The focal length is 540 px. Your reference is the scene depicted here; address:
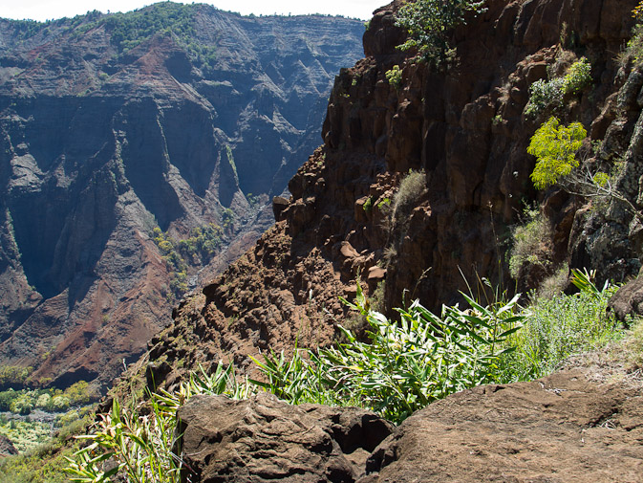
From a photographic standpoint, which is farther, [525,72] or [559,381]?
[525,72]

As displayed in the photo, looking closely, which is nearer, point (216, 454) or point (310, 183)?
point (216, 454)

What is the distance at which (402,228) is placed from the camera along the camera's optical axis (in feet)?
45.3

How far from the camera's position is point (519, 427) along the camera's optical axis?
2526mm

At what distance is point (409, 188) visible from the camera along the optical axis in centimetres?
1404

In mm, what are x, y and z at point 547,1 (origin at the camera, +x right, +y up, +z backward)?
(4612, 4885, -10951)

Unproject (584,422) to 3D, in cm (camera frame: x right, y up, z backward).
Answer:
(119, -82, -249)

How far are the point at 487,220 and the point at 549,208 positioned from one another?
2.36 m

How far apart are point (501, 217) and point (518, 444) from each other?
9072mm

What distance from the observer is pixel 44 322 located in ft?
249

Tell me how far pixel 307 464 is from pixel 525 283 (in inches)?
284

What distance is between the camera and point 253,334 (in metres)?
17.2

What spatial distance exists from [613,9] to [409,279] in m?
6.94

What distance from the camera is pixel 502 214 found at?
35.8 ft

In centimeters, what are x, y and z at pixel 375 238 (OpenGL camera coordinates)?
(159, 9, -1583)

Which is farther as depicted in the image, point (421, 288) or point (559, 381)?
point (421, 288)

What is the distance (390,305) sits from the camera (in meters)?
13.2

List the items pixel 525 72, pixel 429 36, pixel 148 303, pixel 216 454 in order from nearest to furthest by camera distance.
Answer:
pixel 216 454 < pixel 525 72 < pixel 429 36 < pixel 148 303

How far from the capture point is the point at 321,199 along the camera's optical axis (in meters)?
19.4

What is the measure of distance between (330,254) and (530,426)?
1492 cm

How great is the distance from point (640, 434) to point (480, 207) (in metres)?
9.87

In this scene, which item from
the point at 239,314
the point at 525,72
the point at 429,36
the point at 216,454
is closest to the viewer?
the point at 216,454

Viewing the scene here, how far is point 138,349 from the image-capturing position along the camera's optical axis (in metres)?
63.1
